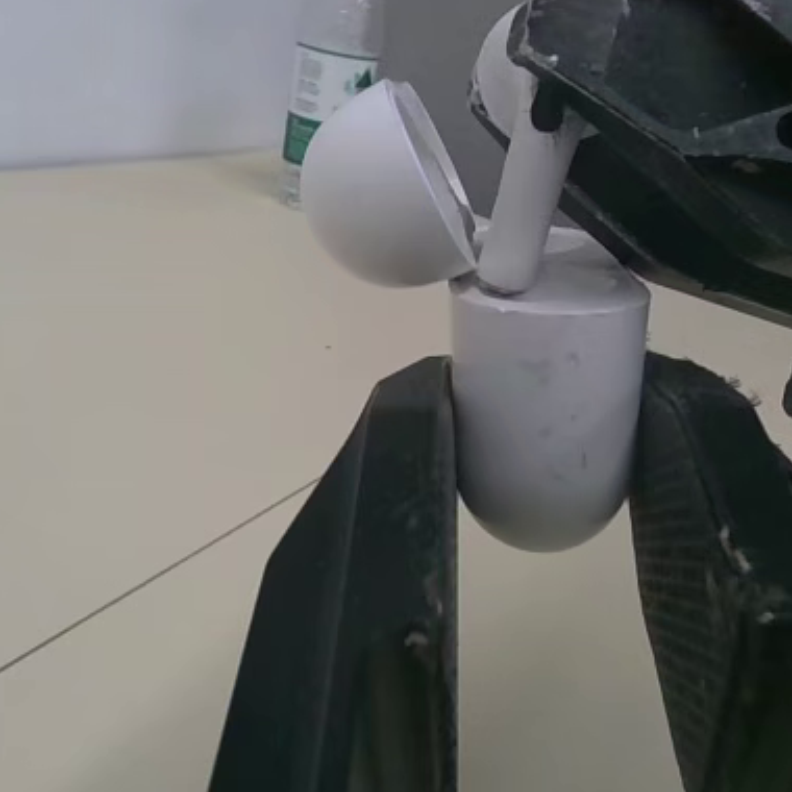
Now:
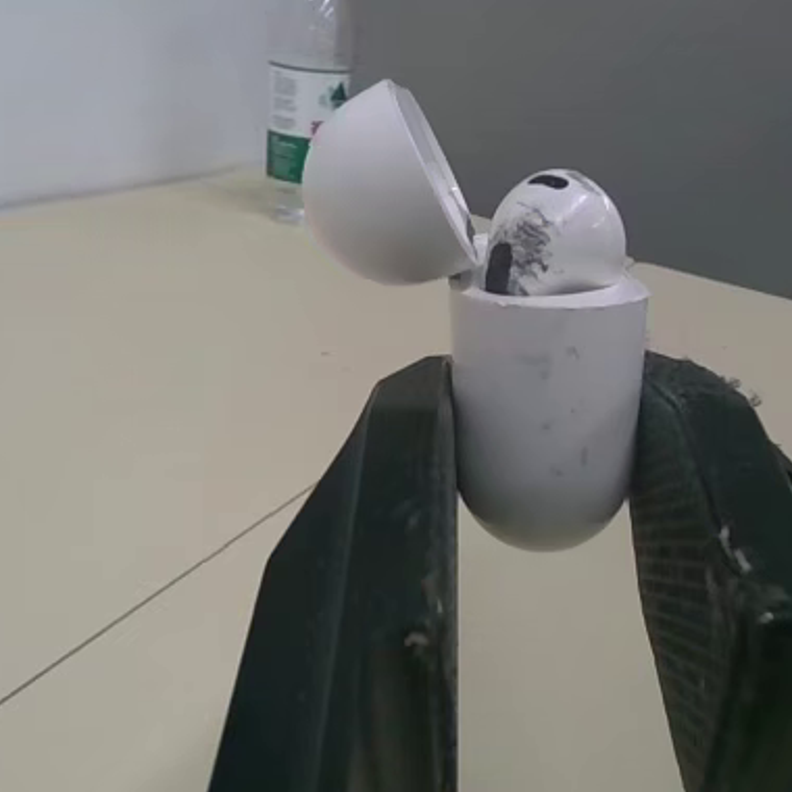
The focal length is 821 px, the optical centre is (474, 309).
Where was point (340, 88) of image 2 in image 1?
[367, 75]
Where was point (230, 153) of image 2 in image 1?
[247, 133]
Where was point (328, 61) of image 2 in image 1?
[357, 46]
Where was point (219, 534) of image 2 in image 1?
[215, 525]
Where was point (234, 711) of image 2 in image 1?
on the gripper
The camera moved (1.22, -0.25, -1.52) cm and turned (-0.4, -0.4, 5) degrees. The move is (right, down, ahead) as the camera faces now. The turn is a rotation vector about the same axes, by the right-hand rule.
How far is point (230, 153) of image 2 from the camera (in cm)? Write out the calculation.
Same point in image 1: (247, 133)
Lens distortion: small
Without the rotation = (247, 133) rotated by (0.4, 0.4, -5) degrees = (238, 148)
Disparity in x = 238 - 230 = 8 px, too small to triangulate
Depth ≈ 77.7 cm
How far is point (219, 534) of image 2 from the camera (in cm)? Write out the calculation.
Same point in image 1: (215, 525)
Lens distortion: small
Without the rotation = (215, 525) rotated by (0.4, 0.4, -5) degrees = (241, 540)
Disparity in x = 241 - 219 = 22 px
Pixels from centre = 241 - 474 = -233 px
Depth = (focal length · move right - pixels from centre · move ahead) / disparity = (821 · 1.22 - (-233) · (-1.52)) / 22 = (1001.62 - 354.16) / 22 = 647.46 / 22 = 29.4 cm
